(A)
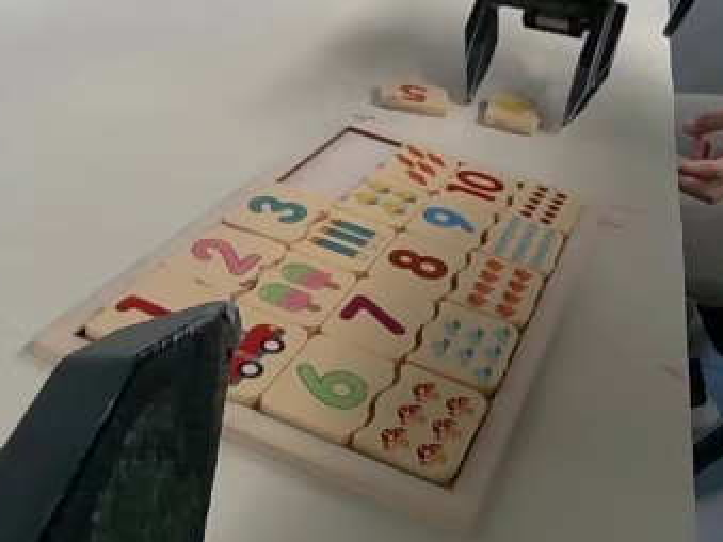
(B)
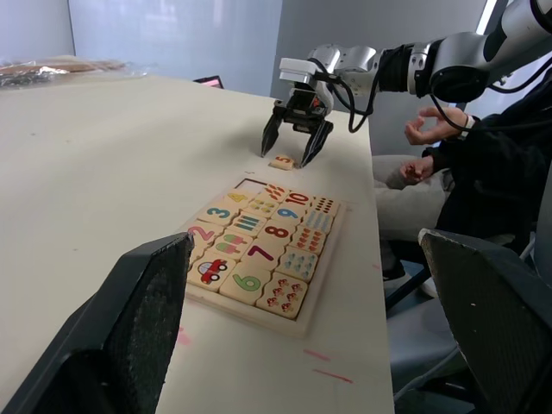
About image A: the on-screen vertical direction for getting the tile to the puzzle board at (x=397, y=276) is up
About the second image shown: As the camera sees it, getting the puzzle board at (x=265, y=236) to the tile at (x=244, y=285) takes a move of 0.013 m to the left, 0.030 m down and 0.056 m back.
